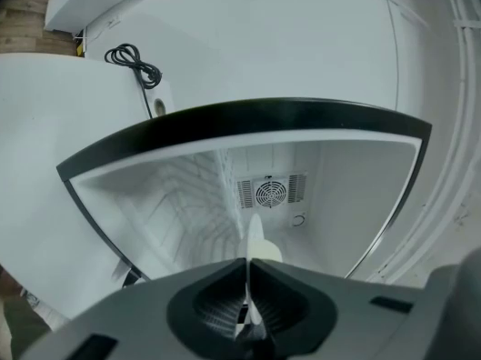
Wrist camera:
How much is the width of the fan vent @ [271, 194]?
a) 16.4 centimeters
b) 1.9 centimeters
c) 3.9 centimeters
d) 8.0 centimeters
d
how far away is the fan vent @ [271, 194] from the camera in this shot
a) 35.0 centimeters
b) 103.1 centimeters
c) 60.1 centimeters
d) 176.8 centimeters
a
